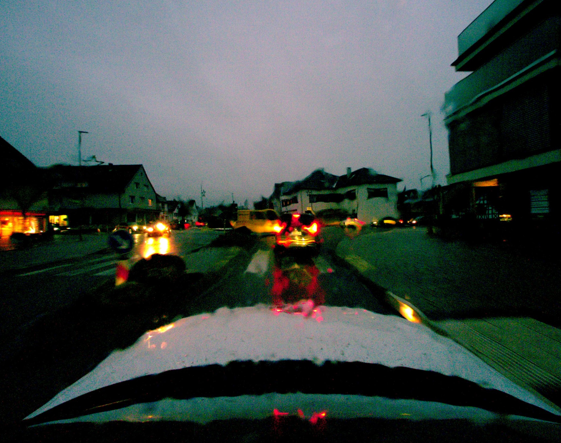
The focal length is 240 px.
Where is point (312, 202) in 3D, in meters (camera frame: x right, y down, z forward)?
(6.59, -3.89, 48.41)

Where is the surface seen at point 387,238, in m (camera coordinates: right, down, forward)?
(5.79, 0.90, 12.91)

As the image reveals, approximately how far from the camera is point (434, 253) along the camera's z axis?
8010 millimetres

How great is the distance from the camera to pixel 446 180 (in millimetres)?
12759

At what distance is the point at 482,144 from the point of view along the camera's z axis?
34.6 ft

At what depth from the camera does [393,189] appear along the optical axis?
138 feet

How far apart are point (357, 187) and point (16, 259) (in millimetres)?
40925

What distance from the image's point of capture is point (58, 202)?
138 ft

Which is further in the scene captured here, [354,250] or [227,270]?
[354,250]

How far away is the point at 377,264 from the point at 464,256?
2.65m

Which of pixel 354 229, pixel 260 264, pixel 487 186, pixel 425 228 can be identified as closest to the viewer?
pixel 260 264

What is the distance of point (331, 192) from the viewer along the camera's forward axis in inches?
1944

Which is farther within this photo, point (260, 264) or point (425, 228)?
point (425, 228)

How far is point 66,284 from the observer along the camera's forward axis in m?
5.77

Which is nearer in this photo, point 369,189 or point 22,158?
point 22,158

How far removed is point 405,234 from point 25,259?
18149 mm

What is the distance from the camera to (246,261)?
8164mm

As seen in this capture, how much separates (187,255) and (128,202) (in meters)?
41.0

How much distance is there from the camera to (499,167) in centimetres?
983

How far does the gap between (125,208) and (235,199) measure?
3659cm

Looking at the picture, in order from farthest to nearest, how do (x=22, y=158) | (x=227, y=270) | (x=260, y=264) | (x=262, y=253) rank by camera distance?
(x=22, y=158) → (x=262, y=253) → (x=260, y=264) → (x=227, y=270)

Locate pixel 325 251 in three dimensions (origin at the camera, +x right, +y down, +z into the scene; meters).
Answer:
(1.96, 1.26, 10.40)

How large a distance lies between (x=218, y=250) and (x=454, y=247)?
9.42 metres
